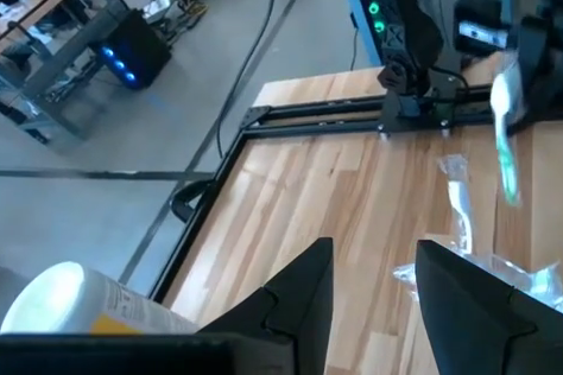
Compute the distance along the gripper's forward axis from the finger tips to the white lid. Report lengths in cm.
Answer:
23
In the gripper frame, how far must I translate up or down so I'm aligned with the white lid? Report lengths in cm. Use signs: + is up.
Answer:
-19
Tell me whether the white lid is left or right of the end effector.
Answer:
left
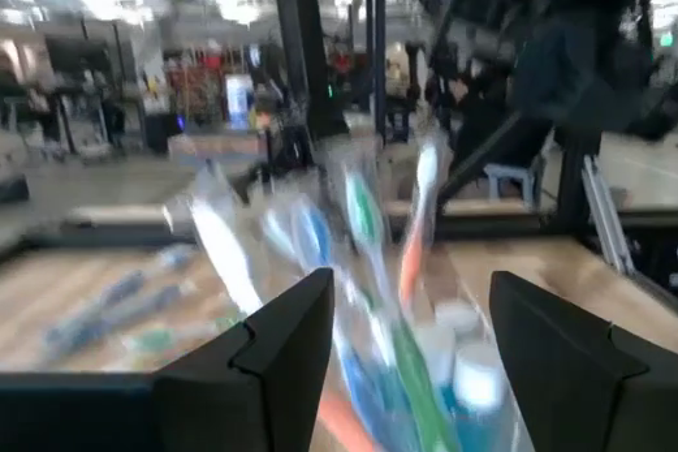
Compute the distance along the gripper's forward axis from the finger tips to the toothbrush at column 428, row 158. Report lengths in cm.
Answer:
20
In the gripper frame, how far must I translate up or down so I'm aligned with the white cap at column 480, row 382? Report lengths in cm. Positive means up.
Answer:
-7
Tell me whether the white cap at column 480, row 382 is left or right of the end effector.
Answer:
right
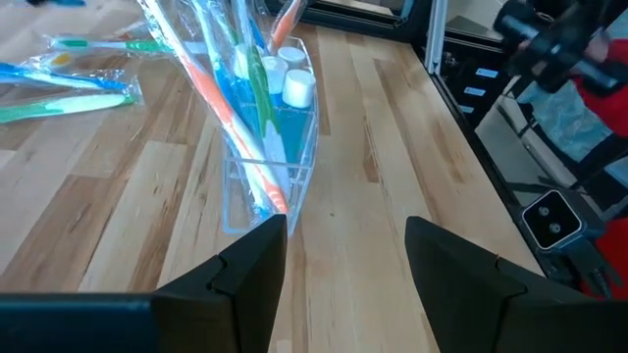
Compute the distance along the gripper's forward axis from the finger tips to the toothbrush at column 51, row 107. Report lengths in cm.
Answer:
19
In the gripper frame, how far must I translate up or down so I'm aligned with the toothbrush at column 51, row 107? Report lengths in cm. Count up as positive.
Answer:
+2
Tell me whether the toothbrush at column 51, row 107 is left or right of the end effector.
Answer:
left
